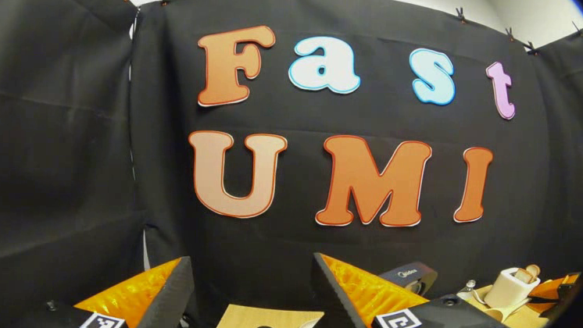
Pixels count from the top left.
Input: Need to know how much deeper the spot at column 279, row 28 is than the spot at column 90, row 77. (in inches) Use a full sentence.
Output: The spot at column 279, row 28 is more remote from the camera than the spot at column 90, row 77 by 9.4 inches.
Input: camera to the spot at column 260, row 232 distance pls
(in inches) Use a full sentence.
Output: The range from the camera to the spot at column 260, row 232 is 32.8 inches.
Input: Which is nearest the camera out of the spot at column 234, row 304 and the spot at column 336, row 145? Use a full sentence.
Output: The nearer to the camera, of the spot at column 234, row 304 and the spot at column 336, row 145, is the spot at column 336, row 145.
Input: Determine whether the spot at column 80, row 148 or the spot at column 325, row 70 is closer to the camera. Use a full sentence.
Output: When the spot at column 80, row 148 and the spot at column 325, row 70 are compared by distance to the camera, the closer is the spot at column 80, row 148.
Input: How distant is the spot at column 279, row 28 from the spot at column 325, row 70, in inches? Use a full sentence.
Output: A straight line from the spot at column 325, row 70 to the spot at column 279, row 28 would be 10.1 inches long.
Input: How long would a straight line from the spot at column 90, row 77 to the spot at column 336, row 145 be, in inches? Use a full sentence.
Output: The spot at column 90, row 77 and the spot at column 336, row 145 are 33.3 inches apart.
